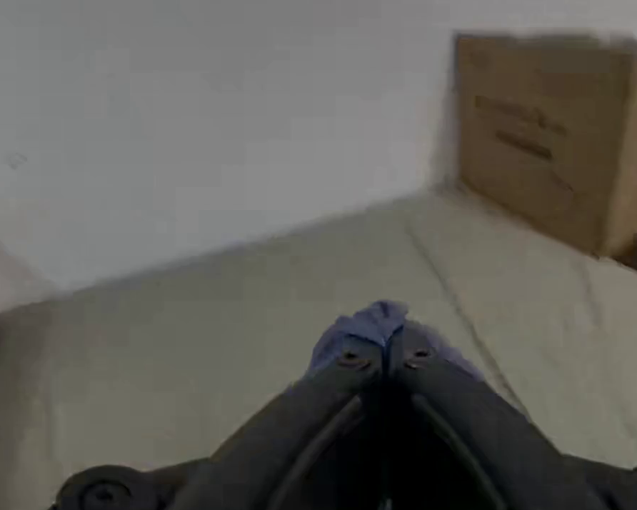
By my estimate, the point at (x=521, y=495) is 5.3cm from the camera.
Between the point at (x=168, y=385) and the point at (x=416, y=395), the one lying at greater depth is the point at (x=168, y=385).
Relative to the camera, the point at (x=163, y=386) sits at a depth of 70.6cm.
The depth of the point at (x=399, y=249) is 99.2cm.
